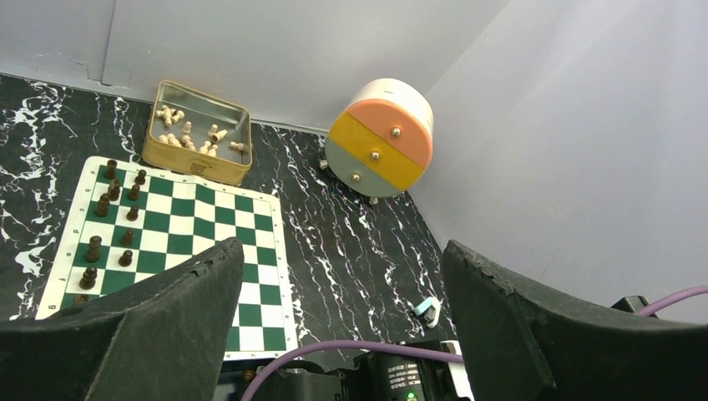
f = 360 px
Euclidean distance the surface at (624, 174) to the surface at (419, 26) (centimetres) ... 55.0
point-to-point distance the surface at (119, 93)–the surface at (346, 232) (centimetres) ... 53.0
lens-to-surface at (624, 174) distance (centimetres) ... 69.8
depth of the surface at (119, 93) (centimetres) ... 68.9
